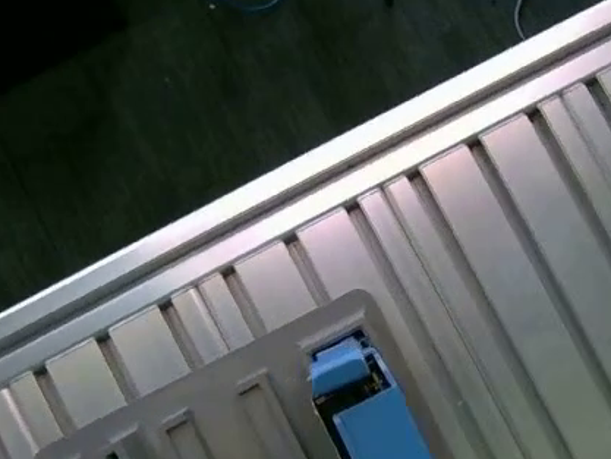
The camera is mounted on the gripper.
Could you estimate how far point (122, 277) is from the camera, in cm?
33.0
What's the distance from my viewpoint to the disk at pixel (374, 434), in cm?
15.9
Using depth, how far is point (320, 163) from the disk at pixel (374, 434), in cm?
19.5
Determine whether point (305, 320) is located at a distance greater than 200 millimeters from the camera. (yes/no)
yes
